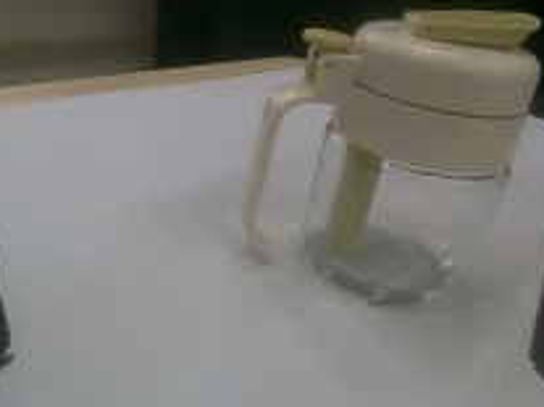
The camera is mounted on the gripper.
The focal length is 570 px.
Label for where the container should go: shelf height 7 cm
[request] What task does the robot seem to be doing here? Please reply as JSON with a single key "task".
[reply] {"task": "approaching a container on a table, possibly to pick it up"}
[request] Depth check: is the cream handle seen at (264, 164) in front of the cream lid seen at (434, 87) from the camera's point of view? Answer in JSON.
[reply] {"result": false}
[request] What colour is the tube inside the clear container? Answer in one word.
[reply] Green
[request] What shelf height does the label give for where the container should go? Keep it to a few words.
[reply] 7 cm
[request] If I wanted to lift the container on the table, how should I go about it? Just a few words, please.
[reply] Grip the handle, keep it upright
